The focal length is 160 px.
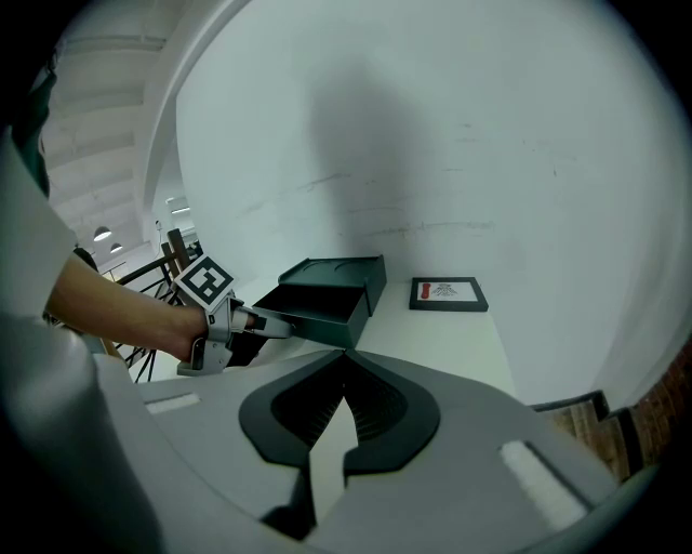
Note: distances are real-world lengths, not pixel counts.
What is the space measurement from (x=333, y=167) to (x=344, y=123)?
10.5 centimetres

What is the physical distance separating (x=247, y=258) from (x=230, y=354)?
1.873 ft

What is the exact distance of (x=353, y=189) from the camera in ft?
1.182

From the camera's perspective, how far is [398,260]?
15.42 inches

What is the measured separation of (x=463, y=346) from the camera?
21.1 centimetres

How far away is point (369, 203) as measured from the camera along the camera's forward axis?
36.2cm

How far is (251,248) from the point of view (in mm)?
605

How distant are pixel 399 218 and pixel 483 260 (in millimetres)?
217

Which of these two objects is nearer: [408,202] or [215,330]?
[215,330]

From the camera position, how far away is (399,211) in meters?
0.342

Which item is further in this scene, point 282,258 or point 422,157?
point 282,258

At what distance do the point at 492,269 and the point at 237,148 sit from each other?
2.787ft

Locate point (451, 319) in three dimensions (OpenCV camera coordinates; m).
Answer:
(0.191, 0.084, 0.263)

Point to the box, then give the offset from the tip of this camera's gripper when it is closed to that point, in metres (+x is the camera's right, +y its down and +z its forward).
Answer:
(340, 271), offset (-0.010, -0.059, 0.279)

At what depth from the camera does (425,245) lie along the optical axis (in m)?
0.350

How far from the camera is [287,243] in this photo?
0.516 meters

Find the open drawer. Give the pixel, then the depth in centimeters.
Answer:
(317, 307), 38.7 centimeters

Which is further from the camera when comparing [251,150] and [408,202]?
[251,150]

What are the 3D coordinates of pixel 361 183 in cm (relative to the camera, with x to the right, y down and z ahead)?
(3.4, -20.8, 34.7)
